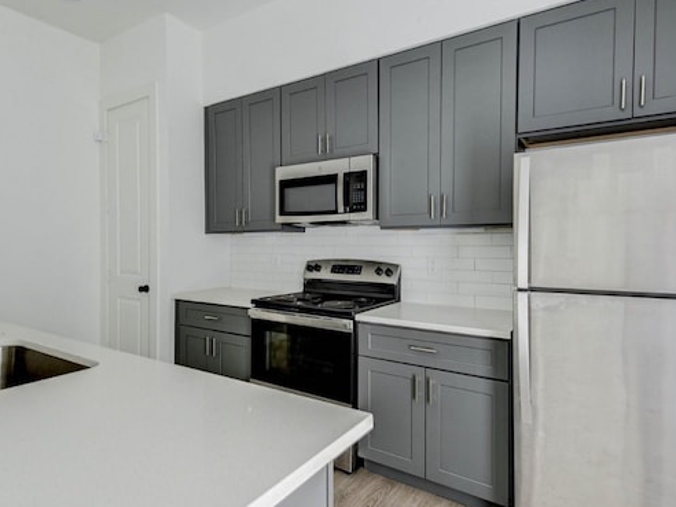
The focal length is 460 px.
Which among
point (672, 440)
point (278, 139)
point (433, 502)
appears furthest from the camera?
point (278, 139)

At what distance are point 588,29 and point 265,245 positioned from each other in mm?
2414

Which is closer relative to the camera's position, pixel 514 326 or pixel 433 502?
pixel 514 326

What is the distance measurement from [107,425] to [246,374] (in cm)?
197

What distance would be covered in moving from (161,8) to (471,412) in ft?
10.7

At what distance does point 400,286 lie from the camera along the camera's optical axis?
294cm

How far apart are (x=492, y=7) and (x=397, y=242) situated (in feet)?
4.47

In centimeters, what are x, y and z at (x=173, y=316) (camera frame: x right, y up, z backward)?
(-121, -46, -328)

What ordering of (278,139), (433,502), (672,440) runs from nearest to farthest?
1. (672,440)
2. (433,502)
3. (278,139)

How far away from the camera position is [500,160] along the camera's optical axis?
2.30 meters

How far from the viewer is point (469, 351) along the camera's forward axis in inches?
85.4

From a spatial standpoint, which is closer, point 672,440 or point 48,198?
point 672,440

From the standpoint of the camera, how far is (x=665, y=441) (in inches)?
63.2

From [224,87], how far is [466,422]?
2.78m

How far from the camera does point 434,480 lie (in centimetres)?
227

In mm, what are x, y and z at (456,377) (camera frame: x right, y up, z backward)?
(554, -583, -2199)

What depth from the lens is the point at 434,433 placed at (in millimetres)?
2265

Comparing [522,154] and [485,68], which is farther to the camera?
[485,68]

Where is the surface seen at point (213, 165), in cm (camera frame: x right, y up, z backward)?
(-97, 68, -348)

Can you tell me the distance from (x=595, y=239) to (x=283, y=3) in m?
2.49

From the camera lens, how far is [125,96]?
341 cm

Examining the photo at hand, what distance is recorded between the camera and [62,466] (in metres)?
0.78

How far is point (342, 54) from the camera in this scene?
2.82m
